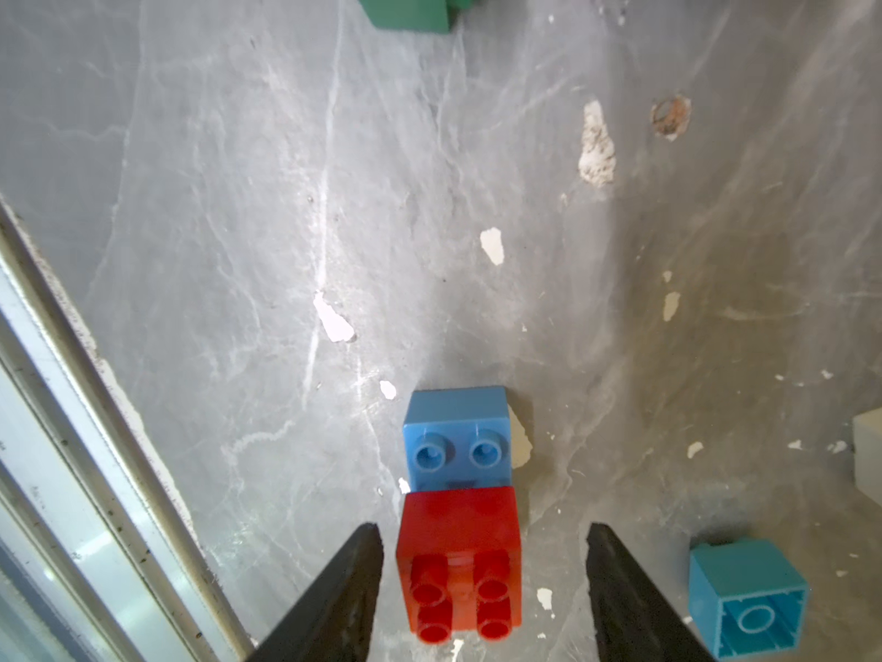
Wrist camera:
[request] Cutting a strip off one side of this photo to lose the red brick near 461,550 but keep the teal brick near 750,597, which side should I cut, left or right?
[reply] Left.
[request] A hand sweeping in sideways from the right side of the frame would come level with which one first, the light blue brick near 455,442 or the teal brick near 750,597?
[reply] The teal brick.
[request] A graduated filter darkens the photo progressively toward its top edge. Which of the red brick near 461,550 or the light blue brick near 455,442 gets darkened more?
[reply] The light blue brick.
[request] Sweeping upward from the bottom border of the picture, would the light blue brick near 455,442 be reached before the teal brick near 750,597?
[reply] No.
